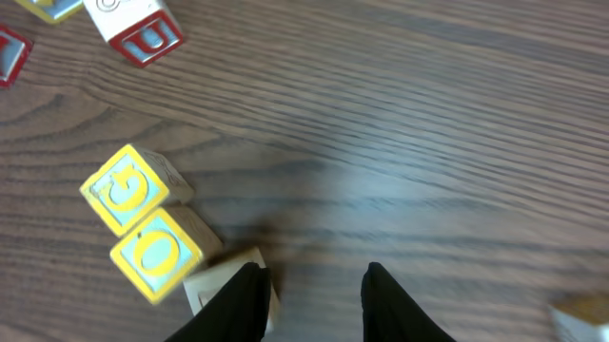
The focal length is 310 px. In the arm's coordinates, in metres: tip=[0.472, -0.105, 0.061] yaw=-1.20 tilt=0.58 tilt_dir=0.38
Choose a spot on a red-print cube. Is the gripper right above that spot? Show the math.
Red-print cube: pixel (15, 46)
Going straight down, the gripper lands at: (303, 253)
Gap right in the picture ~ -0.157 m
Gap up in the picture ~ 0.108 m
Picture right, in the arm's axes = (cos(yaw), sin(yaw)) = (cos(-1.20), sin(-1.20)) = (0.362, -0.932)
Picture up, in the arm's axes = (-sin(yaw), cos(yaw)) = (0.932, 0.362)
Move = gap right * picture right + gap up * picture up = -0.157 * (0.362, -0.932) + 0.108 * (0.932, 0.362) = (0.044, 0.185) m
Target = tip + move = (0.472, -0.105) + (0.044, 0.185) = (0.516, 0.080) m
Distance to move = sqrt(0.044**2 + 0.185**2) = 0.190 m
Lined up (within 0.02 m)? 0.190 >= 0.02, so no
